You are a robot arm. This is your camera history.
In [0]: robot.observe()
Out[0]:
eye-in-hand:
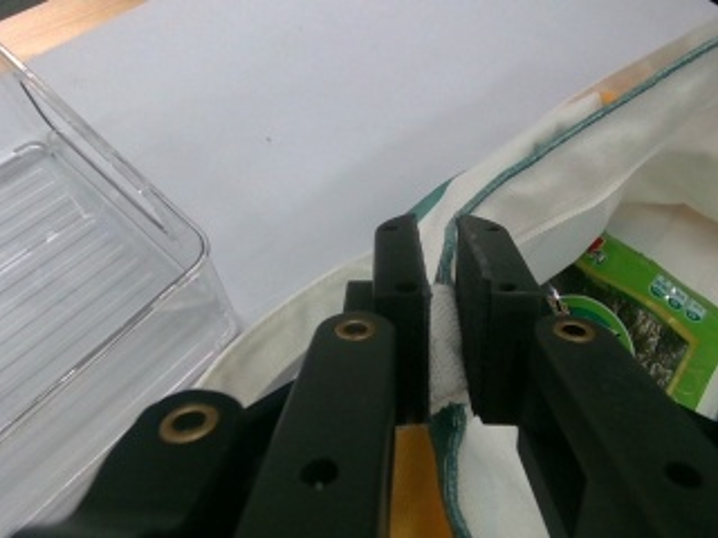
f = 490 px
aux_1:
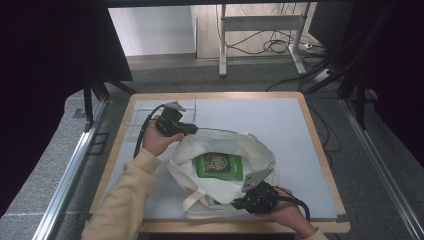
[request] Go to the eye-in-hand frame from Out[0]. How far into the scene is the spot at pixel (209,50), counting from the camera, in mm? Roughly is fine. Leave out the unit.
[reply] 303
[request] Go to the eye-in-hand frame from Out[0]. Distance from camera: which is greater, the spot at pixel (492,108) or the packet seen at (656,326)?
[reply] spot at pixel (492,108)
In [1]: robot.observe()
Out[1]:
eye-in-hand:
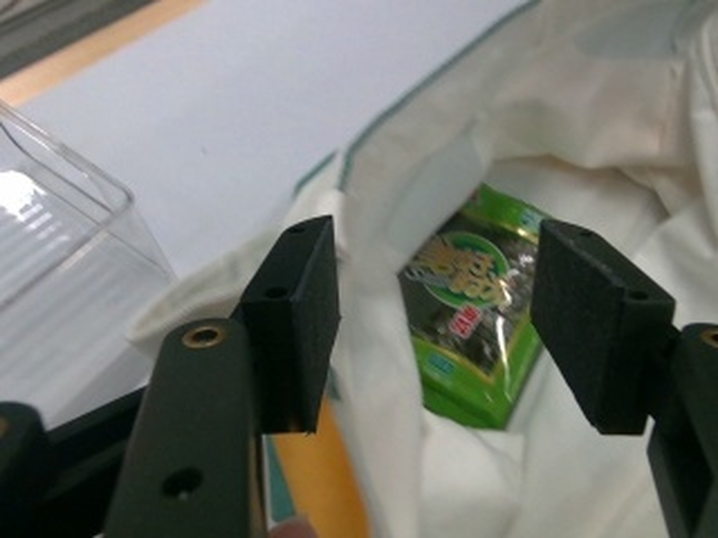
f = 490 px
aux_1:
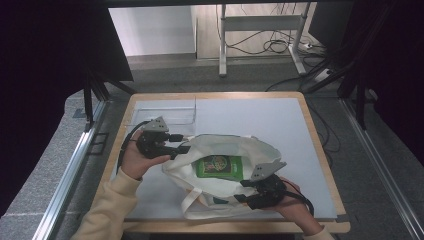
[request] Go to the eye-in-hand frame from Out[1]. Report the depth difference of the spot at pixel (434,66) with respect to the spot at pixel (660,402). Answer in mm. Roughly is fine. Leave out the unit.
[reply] 321
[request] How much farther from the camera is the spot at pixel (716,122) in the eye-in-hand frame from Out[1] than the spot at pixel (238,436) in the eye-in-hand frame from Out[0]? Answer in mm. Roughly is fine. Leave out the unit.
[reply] 179
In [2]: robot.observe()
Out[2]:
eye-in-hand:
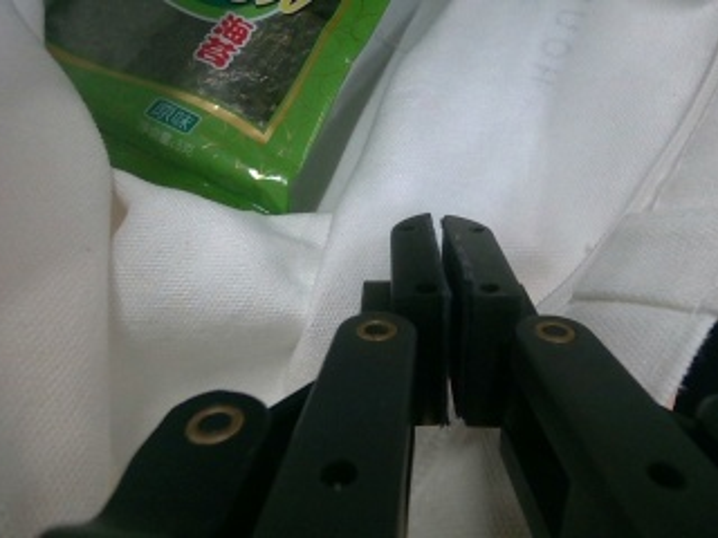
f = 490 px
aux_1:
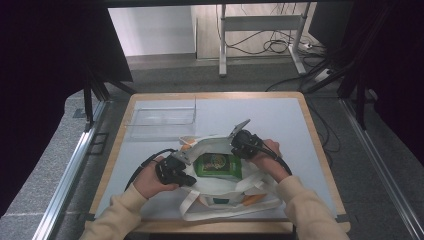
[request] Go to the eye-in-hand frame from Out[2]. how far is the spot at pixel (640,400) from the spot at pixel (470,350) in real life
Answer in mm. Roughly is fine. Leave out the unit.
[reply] 27
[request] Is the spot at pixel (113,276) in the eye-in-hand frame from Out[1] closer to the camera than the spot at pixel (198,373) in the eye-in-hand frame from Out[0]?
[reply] No
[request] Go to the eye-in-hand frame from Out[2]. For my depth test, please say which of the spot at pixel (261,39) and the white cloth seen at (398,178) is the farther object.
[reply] spot at pixel (261,39)
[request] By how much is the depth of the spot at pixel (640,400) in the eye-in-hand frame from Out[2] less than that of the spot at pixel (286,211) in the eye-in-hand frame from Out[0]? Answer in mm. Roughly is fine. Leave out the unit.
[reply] 199
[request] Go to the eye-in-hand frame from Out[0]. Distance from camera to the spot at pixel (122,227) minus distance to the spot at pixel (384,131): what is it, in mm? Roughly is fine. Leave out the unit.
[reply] -42
